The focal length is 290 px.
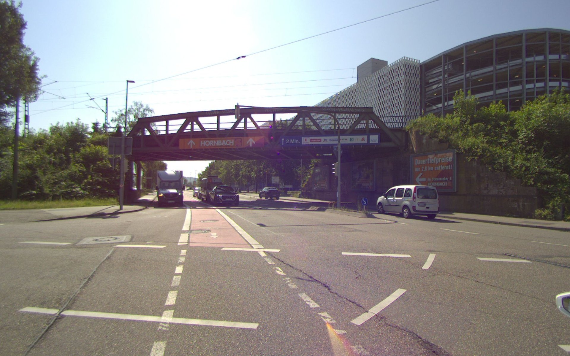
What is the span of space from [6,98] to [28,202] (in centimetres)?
1206

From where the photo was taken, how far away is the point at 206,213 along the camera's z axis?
15.7 m

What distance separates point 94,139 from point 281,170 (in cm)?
3973

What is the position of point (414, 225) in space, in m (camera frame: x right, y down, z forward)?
(5.16, 1.76, 11.86)

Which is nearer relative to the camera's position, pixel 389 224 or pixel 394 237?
pixel 394 237

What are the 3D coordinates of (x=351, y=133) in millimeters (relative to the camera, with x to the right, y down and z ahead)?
(5757, -4031, 26007)

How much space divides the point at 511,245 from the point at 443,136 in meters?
15.2

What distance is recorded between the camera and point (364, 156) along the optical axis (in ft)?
101

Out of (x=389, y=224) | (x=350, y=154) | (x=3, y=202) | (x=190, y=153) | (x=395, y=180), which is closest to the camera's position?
(x=389, y=224)

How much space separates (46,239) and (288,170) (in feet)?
212

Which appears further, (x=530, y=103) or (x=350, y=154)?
(x=350, y=154)

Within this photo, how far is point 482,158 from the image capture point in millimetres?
18449

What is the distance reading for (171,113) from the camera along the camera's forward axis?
99.6ft

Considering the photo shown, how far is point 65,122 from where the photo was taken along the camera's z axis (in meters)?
30.3

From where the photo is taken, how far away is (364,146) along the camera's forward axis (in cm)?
2718

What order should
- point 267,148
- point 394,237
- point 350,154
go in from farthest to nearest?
1. point 350,154
2. point 267,148
3. point 394,237

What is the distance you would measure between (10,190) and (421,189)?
28739 mm

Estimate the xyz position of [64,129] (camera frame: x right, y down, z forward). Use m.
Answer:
(-23.17, -5.04, 30.48)

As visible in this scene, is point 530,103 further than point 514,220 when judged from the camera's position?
Yes

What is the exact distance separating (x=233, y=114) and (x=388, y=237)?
40.3ft

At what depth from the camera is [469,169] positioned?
19.1 meters

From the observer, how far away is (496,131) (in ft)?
67.6

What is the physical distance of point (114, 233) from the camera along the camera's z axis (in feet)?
31.2
